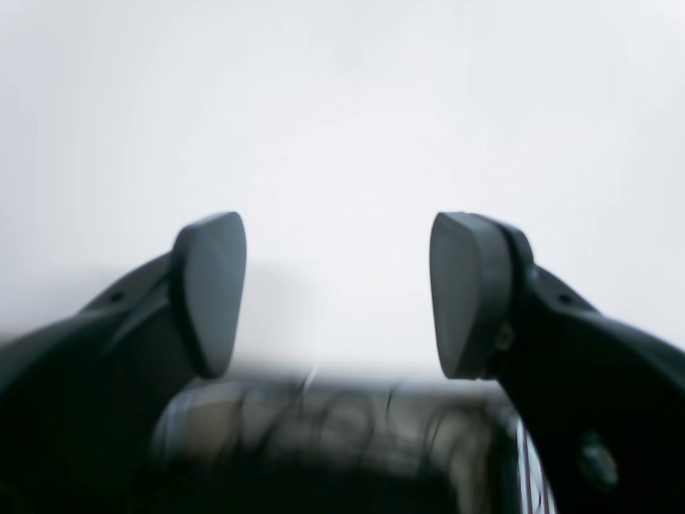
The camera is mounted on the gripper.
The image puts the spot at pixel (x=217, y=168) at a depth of 19.7 centimeters.
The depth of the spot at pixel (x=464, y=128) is 17.8 centimeters.
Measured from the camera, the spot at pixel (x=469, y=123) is 17.8 centimeters away.
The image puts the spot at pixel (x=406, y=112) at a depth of 18.4 centimeters.
